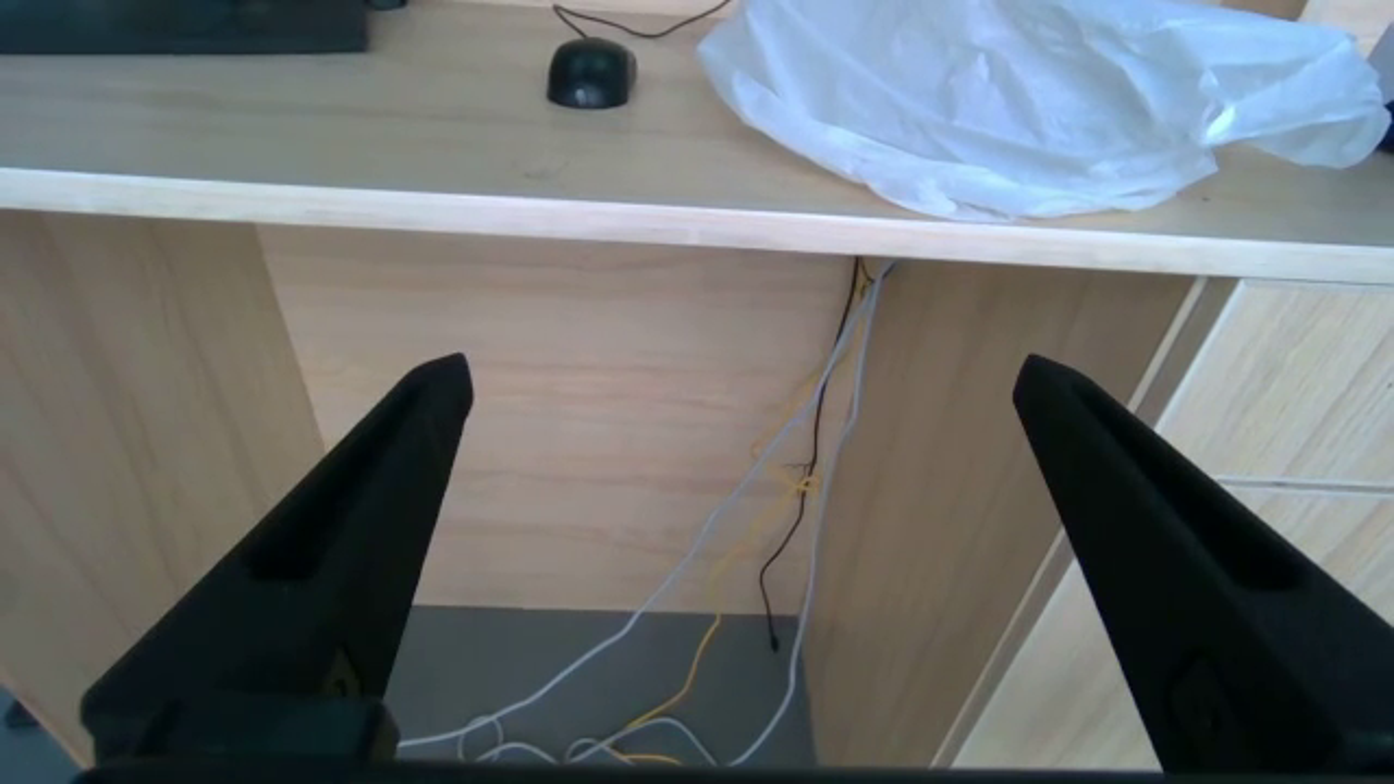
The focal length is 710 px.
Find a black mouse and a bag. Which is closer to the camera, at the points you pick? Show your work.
Black mouse: at (591, 75), depth ~ 43.3 cm
Bag: at (1046, 99), depth ~ 28.0 cm
Depths: 28.0 < 43.3
Closer: bag
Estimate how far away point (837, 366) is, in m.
0.893
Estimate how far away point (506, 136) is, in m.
0.381
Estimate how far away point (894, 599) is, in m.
0.764
